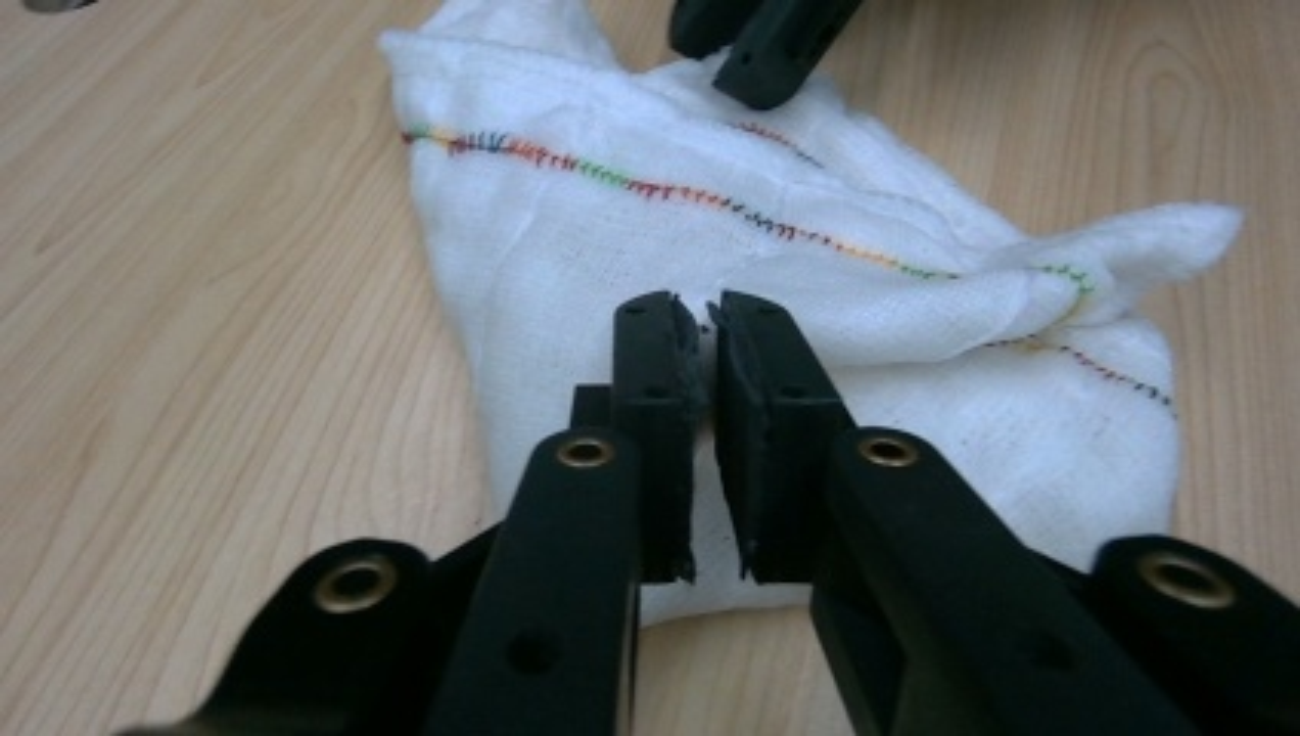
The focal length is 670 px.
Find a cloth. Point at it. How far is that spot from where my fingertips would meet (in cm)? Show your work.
Where the fingertips would meet: at (679, 339), depth ≈ 10.8 cm
Cloth: at (611, 188), depth ≈ 15.7 cm
Forward = object depth - fingertip depth = 15.7 - 10.8 = 4.9 cm
Right of the fingertips ≈ -1.4 cm
Down from the fingertips ≈ -3.8 cm
Distance = √(forward² + right² + down²) = √(4.9² + (-1.4)² + (-3.8)²) = 6.4 cm
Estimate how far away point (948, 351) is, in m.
0.120
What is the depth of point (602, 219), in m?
0.152
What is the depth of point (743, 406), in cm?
8.9
